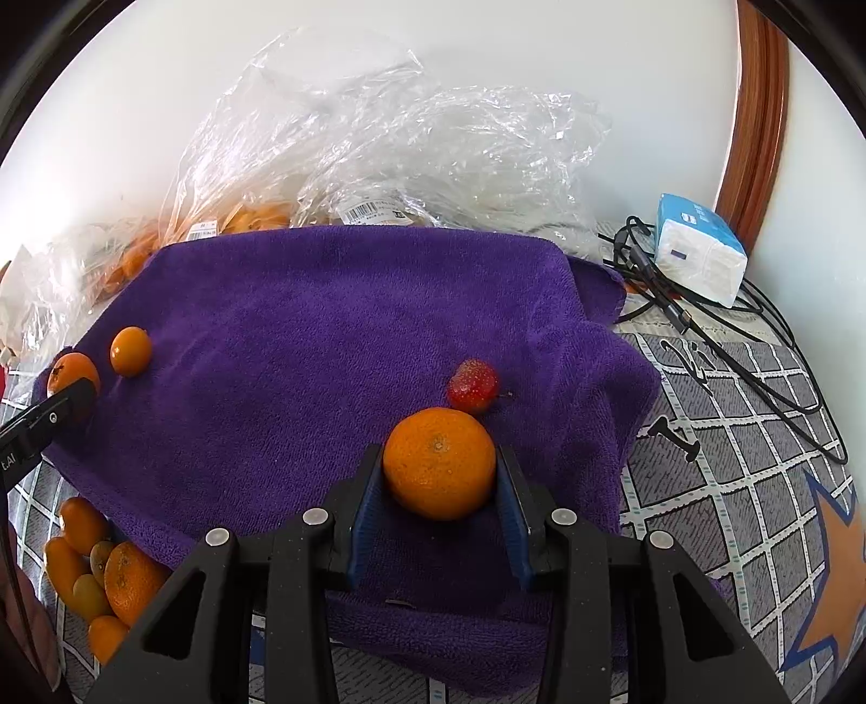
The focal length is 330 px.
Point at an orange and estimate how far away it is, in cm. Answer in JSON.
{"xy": [440, 455], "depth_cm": 10.1}
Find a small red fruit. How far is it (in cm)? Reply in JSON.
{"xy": [473, 387], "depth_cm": 13.4}
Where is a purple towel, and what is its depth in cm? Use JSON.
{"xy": [296, 345], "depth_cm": 17.4}
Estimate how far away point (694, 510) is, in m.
0.104
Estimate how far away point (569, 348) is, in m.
0.132
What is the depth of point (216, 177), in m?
0.247
